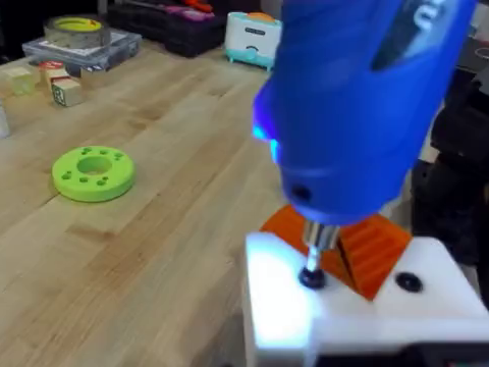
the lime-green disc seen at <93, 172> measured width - 86 mm.
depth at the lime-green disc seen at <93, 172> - 438 mm.
